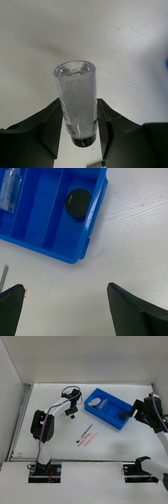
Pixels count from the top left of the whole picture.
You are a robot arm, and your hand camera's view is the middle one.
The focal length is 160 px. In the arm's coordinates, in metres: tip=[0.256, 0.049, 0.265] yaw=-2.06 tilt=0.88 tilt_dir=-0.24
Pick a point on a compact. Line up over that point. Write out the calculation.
Compact: at (78, 202)
Where the gripper would land: (99, 269)
Error right in the image ~ -0.039 m
Error up in the image ~ 0.147 m
Image right, in the arm's axes = (cos(yaw), sin(yaw)) = (cos(-2.06), sin(-2.06)) = (-0.470, -0.883)
Image up, in the arm's axes = (-sin(yaw), cos(yaw)) = (0.883, -0.470)
Move = error right * image right + error up * image up = -0.039 * (-0.470, -0.883) + 0.147 * (0.883, -0.470) = (0.148, -0.035) m
Goal = tip + move = (0.256, 0.049) + (0.148, -0.035) = (0.404, 0.014) m
Length of the move = sqrt(0.148**2 + (-0.035)**2) = 0.152 m
Already lined up (within 0.02 m)? 0.152 >= 0.02, so no
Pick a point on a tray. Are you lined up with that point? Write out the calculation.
Tray: at (74, 257)
Where the gripper would land: (99, 269)
Error right in the image ~ -0.036 m
Error up in the image ~ 0.027 m
Image right, in the arm's axes = (cos(yaw), sin(yaw)) = (cos(-2.06), sin(-2.06)) = (-0.470, -0.883)
Image up, in the arm's axes = (-sin(yaw), cos(yaw)) = (0.883, -0.470)
Move = error right * image right + error up * image up = -0.036 * (-0.470, -0.883) + 0.027 * (0.883, -0.470) = (0.041, 0.019) m
Goal = tip + move = (0.256, 0.049) + (0.041, 0.019) = (0.297, 0.068) m
Length of the move = sqrt(0.041**2 + 0.019**2) = 0.045 m
Lined up (within 0.02 m)? 0.045 >= 0.02, so no
